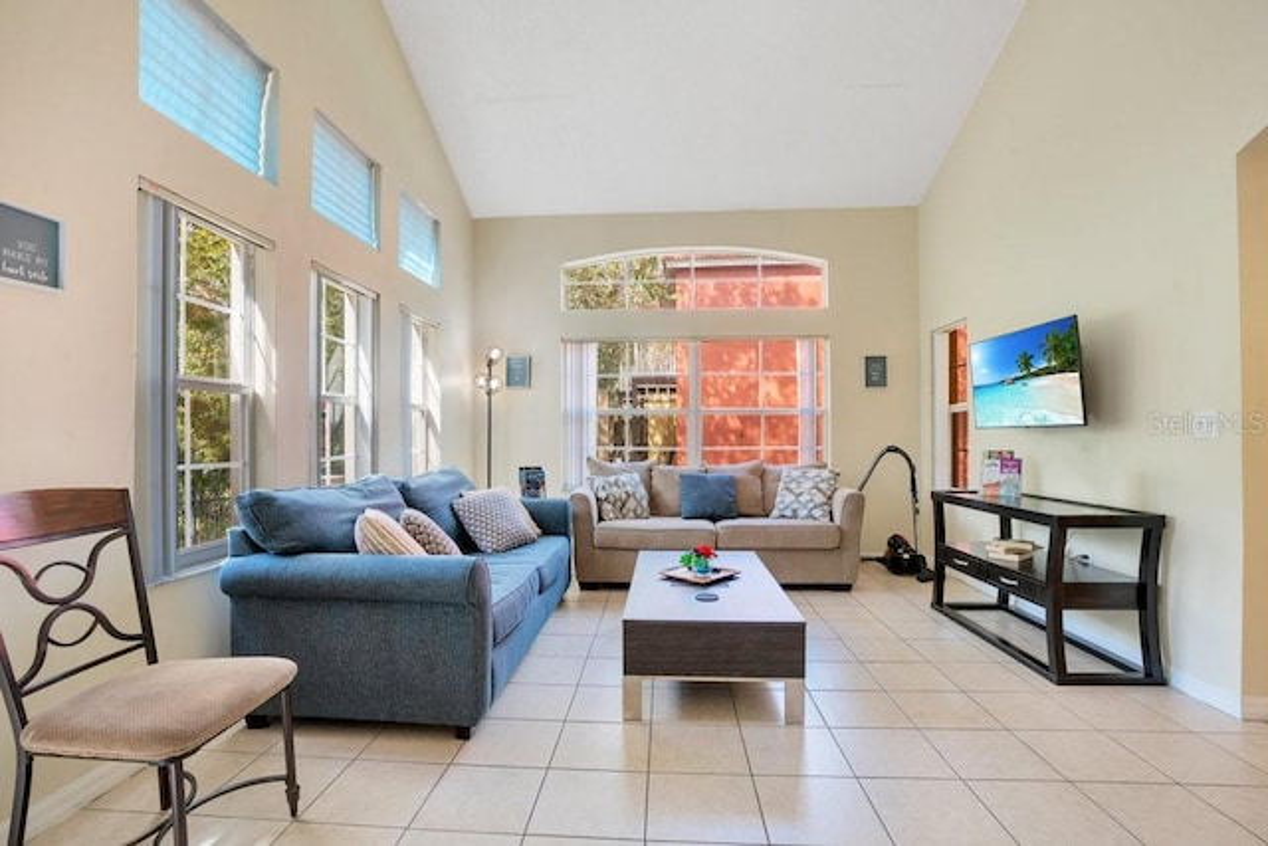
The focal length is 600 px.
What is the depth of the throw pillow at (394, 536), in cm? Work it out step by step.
Opposite edges: (355, 546), (424, 549)
Physical span ≈ 27.7 cm
Span in pixels = sqrt((424 - 355)^2 + (549 - 546)^2) = 69 px
Distance = focal length * physical span / span in pixels = 600 * 27.7 / 69 = 240.9 cm
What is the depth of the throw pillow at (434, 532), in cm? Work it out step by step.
Opposite edges: (405, 508), (453, 555)
Physical span ≈ 31.0 cm
Span in pixels = sqrt((453 - 405)^2 + (555 - 508)^2) = 67 px
Distance = focal length * physical span / span in pixels = 600 * 31.0 / 67 = 277.6 cm
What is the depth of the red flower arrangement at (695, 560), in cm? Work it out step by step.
Opposite edges: (680, 557), (714, 557)
Physical span ≈ 17.8 cm
Span in pixels = 714 - 680 = 34 px
Distance = focal length * physical span / span in pixels = 600 * 17.8 / 34 = 314.1 cm
